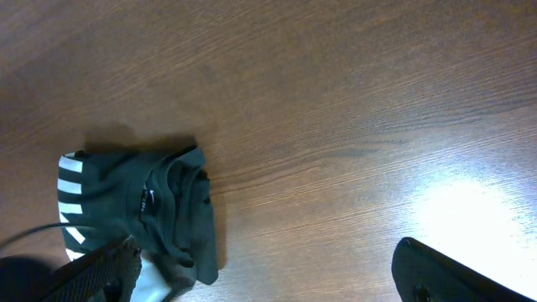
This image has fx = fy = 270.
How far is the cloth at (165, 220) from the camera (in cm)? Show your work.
Physical size ≈ 18.8 cm
Edge pixels: (79, 223), (213, 219)
Apparent size = √((213 - 79)² + (223 - 219)²) = 134 px
Depth = focal length × physical size / apparent size = 270 × 18.8 / 134 = 37.9 cm
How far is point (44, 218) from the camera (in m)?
0.457
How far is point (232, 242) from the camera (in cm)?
39.4
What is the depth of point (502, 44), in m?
0.273
